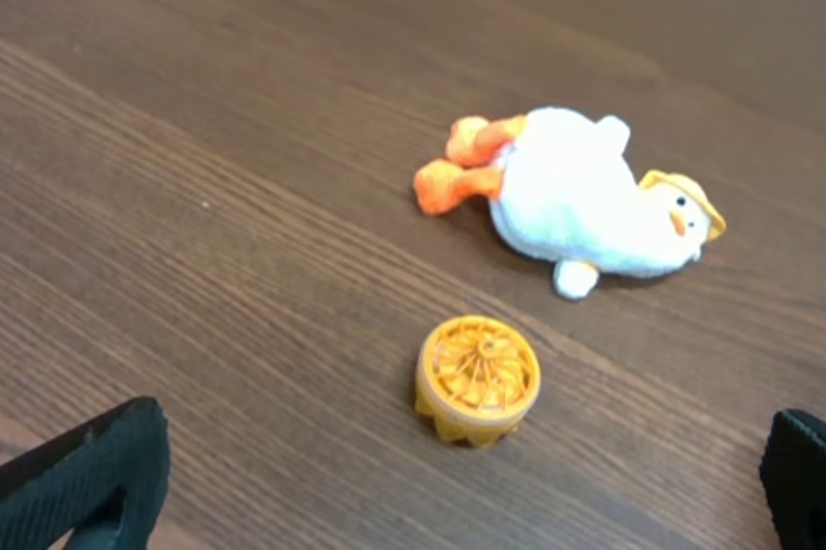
From the camera's point of view, which way should the gripper move to get away from the duck, left or right?
[1] left [2] right
Answer: [1] left
If the duck gets towed away from the middle of the image, which side goes first, left or right?
[1] left [2] right
Answer: [2] right
